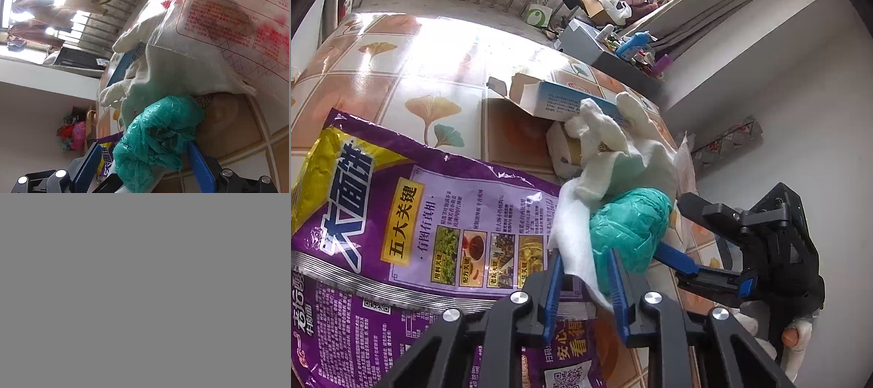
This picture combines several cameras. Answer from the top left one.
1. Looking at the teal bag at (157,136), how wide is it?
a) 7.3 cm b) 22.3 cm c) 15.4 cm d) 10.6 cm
a
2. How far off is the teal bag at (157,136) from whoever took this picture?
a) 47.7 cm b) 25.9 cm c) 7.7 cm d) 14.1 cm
d
